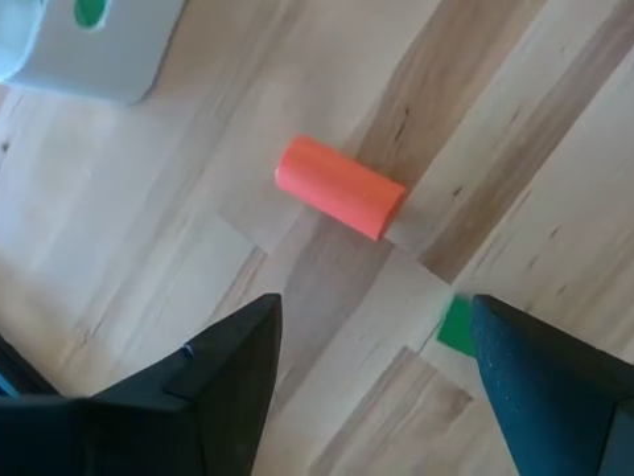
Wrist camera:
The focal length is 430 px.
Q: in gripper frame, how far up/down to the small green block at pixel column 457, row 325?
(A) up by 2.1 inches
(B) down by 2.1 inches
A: (B) down by 2.1 inches
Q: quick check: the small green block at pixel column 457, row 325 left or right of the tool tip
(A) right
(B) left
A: (A) right
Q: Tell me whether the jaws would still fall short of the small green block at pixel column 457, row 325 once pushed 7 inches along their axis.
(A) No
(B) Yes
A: (A) No
